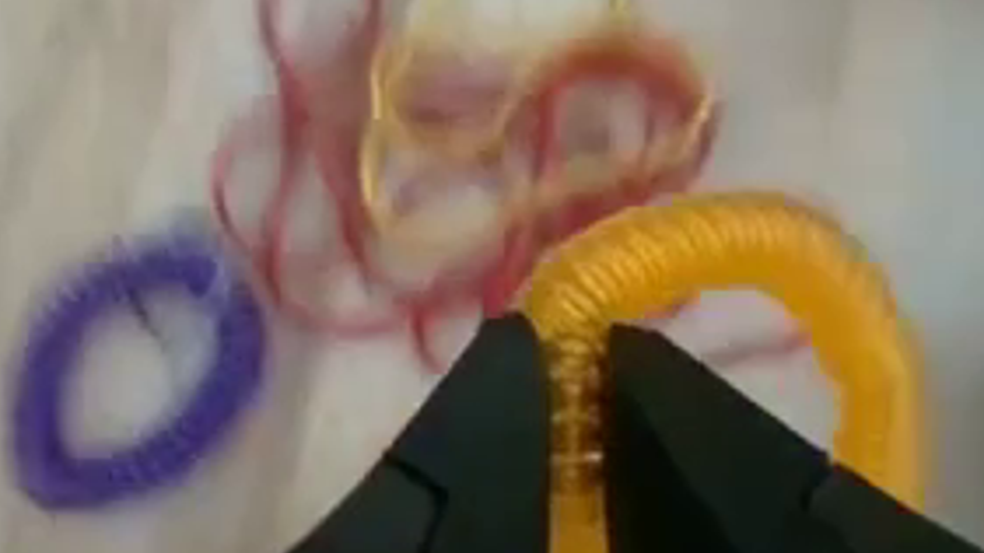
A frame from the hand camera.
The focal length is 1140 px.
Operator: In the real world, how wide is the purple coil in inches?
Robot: 2.0
